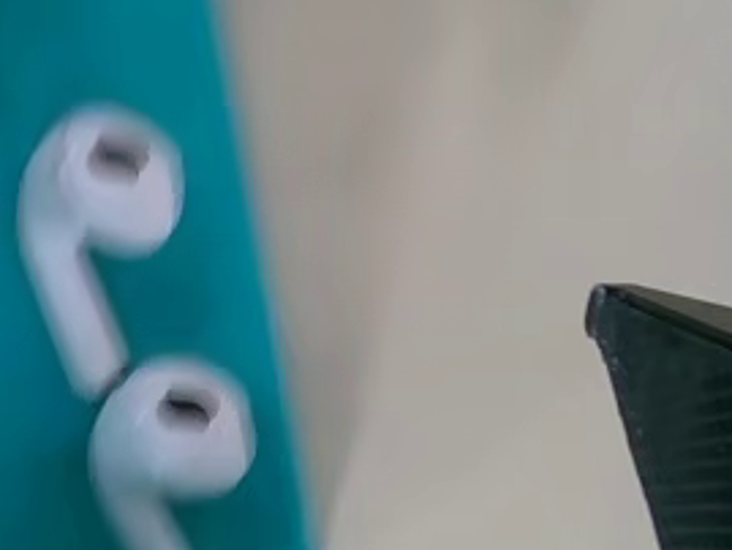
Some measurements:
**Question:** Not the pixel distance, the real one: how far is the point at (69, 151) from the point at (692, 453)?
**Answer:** Approximately 0.083 m.

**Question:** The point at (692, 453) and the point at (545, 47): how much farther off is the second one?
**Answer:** Approximately 0.088 m.

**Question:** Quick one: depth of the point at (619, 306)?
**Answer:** Approximately 0.104 m.

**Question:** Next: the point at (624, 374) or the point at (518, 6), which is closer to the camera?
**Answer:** The point at (624, 374).

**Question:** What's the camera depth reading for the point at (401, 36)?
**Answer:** Approximately 0.171 m.

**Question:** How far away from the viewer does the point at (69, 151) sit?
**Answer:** Approximately 0.135 m.

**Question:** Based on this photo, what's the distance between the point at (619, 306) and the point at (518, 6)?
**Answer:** Approximately 0.087 m.

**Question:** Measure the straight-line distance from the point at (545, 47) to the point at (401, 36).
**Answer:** Approximately 0.025 m.

